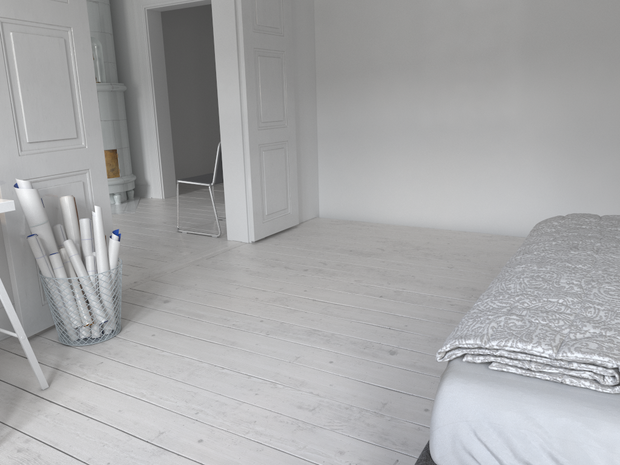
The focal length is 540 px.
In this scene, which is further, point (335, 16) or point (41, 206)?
point (335, 16)

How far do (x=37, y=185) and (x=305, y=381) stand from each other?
1.60m

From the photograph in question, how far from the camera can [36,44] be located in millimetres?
2533

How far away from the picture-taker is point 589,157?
3.93 metres

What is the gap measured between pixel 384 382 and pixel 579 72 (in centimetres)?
294

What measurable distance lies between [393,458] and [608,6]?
3.49m

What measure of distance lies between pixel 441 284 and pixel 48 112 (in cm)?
232

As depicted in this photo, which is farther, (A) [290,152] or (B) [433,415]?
(A) [290,152]

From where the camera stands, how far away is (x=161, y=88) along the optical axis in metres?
6.26

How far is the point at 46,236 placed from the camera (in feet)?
8.14

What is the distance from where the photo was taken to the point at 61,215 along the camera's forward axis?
8.96 feet

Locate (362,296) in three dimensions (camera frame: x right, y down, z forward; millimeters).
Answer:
(299, 378, 3060)

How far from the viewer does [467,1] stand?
4.13 meters

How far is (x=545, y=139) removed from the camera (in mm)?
4057

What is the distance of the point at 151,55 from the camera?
6083 millimetres

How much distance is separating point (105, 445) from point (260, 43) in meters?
3.14

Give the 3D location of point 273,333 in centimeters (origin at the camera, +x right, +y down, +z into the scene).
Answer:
(-18, 50, 261)

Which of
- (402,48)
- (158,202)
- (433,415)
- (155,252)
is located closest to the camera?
(433,415)

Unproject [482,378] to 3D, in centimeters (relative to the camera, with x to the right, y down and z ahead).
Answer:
(36, 31, 111)

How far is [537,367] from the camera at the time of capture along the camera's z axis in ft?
3.58

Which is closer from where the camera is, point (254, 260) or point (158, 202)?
point (254, 260)

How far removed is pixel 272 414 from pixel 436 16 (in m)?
3.51

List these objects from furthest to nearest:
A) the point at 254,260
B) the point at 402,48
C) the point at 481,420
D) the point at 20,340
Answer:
1. the point at 402,48
2. the point at 254,260
3. the point at 20,340
4. the point at 481,420
